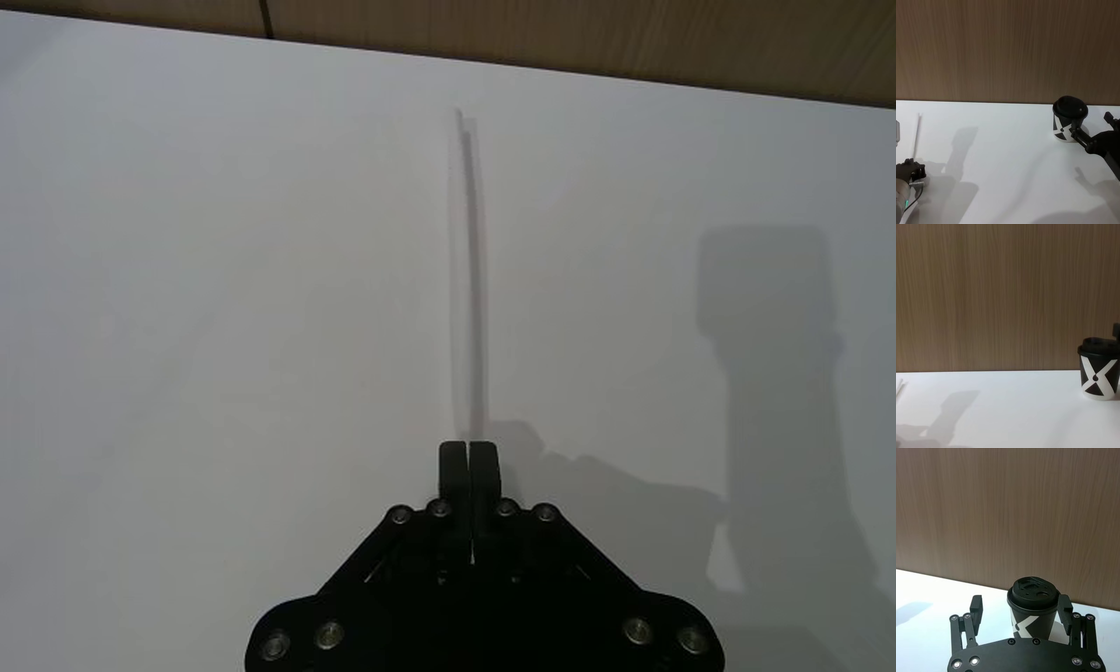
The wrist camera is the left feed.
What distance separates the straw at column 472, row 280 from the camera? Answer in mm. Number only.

234

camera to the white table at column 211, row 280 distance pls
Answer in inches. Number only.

9.1

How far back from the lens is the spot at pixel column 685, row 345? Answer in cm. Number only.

21.8

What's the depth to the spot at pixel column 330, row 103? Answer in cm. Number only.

30.1

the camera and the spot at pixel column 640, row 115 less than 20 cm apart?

nope

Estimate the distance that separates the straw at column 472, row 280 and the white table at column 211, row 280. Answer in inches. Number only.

4.3

